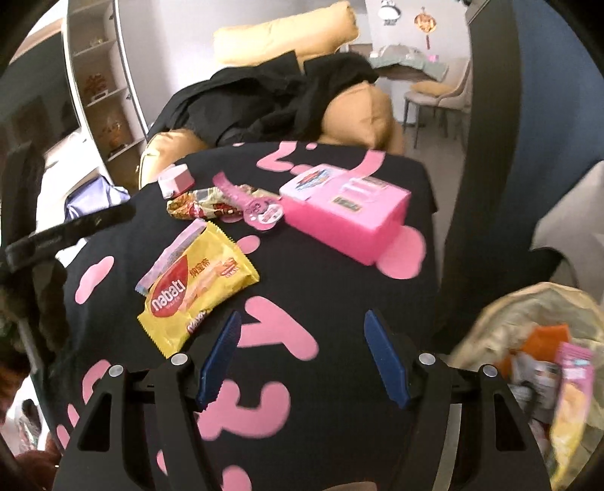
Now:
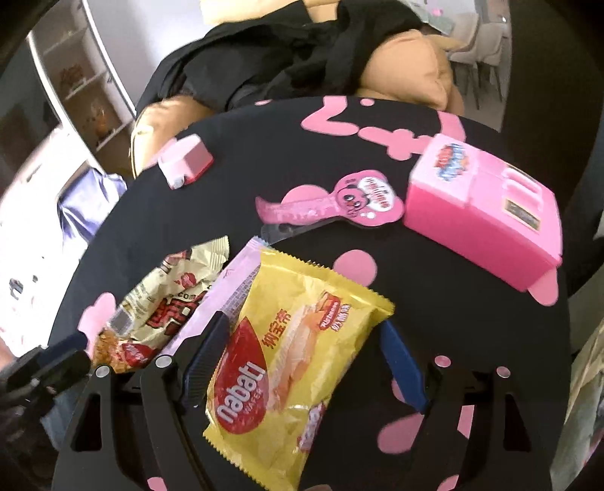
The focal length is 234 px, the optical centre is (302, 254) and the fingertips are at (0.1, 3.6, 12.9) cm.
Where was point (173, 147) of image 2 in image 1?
[169, 171]
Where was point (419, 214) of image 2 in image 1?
[289, 214]
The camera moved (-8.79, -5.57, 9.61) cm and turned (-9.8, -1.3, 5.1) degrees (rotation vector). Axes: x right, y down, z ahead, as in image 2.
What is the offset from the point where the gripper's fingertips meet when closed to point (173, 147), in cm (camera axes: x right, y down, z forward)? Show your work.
Match in image 1: (169, 171)
Lens distortion: too large to triangulate
Estimated depth ≈ 23.6 cm
Right of the camera ≈ -15.9 cm
Down from the camera ≈ -13.2 cm
From the fingertips = (right, down, depth) - fingertips = (-15.9, -13.2, 23.6) - (0.1, 3.6, 12.9) = (-16.0, -16.8, 10.7) cm
If I closed now, would that point be between the fingertips? no
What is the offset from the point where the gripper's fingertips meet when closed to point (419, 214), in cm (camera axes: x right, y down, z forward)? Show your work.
Match in image 1: (289, 214)
Lens distortion: too large to triangulate
Estimated depth ≈ 13.6 cm
Right of the camera ≈ 7.5 cm
Down from the camera ≈ -2.6 cm
From the fingertips = (right, down, depth) - fingertips = (7.5, -2.6, 13.6) - (0.1, 3.6, 12.9) = (7.4, -6.2, 0.7) cm
If I closed now, would that point be between the fingertips? no
